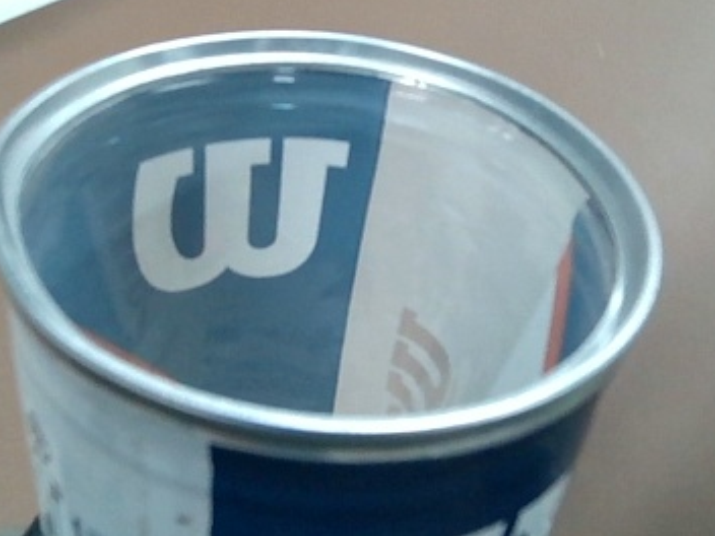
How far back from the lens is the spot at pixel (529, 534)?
3.9 inches

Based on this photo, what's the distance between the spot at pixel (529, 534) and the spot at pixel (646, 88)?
21.4 inches

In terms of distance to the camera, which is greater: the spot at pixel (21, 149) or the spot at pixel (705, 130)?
the spot at pixel (705, 130)

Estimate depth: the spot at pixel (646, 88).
22.8 inches

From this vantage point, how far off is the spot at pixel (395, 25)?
22.4 inches

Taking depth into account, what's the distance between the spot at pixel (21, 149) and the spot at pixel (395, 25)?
19.2 inches

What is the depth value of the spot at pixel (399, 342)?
6.6 inches

